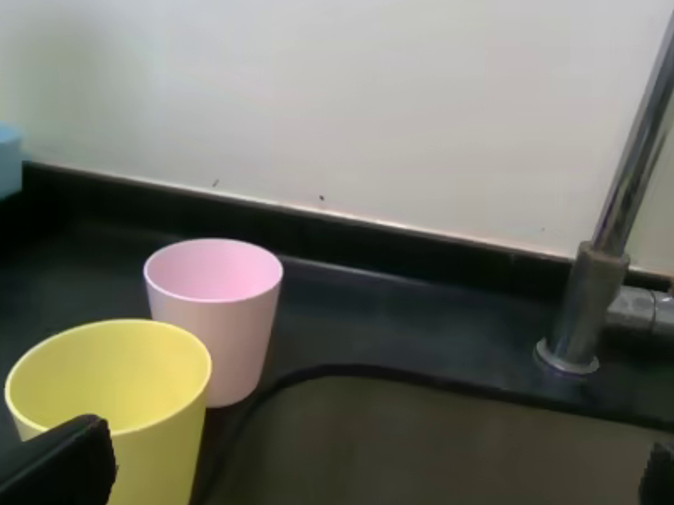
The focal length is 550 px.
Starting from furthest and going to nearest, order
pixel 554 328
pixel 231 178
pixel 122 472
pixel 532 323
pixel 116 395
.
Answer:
pixel 231 178
pixel 532 323
pixel 554 328
pixel 116 395
pixel 122 472

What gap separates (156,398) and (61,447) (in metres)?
0.200

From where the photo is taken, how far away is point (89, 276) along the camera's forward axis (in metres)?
0.442

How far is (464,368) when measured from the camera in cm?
38.0

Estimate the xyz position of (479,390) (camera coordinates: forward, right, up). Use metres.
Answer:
(0.365, 0.097, -0.094)

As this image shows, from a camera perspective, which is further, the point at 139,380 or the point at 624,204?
the point at 624,204

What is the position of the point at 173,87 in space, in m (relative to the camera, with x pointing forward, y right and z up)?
(0.475, -0.137, 0.138)

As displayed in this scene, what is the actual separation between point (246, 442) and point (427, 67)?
30.7 centimetres

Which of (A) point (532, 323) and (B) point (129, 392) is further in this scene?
(A) point (532, 323)

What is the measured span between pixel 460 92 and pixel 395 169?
8.3cm

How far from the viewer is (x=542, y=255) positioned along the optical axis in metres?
0.468

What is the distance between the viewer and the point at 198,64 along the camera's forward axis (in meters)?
0.463

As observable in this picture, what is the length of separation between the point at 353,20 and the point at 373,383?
0.276 meters

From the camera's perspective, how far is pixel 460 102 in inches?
17.33

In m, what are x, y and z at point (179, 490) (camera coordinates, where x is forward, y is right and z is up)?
(0.240, -0.068, -0.104)

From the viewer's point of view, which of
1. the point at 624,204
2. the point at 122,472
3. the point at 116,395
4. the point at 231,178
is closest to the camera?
the point at 122,472

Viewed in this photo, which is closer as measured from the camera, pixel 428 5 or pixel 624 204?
pixel 624 204

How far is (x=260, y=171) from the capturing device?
491 millimetres

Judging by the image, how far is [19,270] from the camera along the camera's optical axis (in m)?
0.443

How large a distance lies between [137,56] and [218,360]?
0.293 metres

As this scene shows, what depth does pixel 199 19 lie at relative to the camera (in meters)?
0.449

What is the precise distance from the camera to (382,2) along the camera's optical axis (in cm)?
42.0

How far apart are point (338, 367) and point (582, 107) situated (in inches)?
11.03
